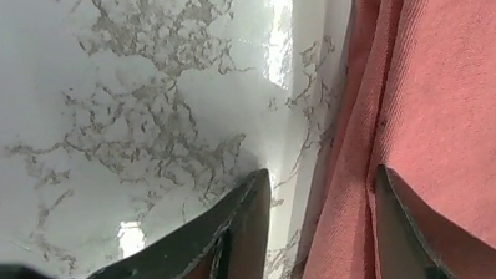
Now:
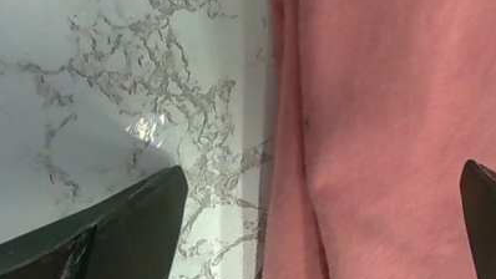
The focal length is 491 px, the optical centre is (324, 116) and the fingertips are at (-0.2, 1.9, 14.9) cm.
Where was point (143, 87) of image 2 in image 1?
[147, 153]
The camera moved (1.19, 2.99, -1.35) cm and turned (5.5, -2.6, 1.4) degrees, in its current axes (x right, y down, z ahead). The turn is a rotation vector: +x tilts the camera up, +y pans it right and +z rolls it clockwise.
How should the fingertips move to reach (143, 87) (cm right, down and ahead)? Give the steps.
Match in image 1: (147, 153)
Lens distortion: small
With the camera's turn undone = (147, 153) rotated by (-5.5, 2.6, -1.4) degrees = (171, 204)
Parallax in y = 204 - 87 = 117 px
Pixels from centre = 204 - 116 = 88 px
Depth = (focal length * move down - pixels from centre * move ahead) / parallax = (491 * 2.99 - 88 * (-1.35)) / 117 = (1468.09 - (-118.8)) / 117 = 1586.89 / 117 = 13.6 cm
Right of the camera = (x - centre x) * depth / focal length = (143 - 324) * 13.6 / 491 = -5.0 cm
Down from the camera = (y - centre y) * depth / focal length = (87 - 116) * 13.6 / 491 = -0.8 cm
Offset = (right, down, depth) - fingertips = (-5.0, -0.8, 13.6) - (-0.2, 1.9, 14.9) = (-4.8, -2.7, -1.3) cm
Would the fingertips close on that exact spot? no
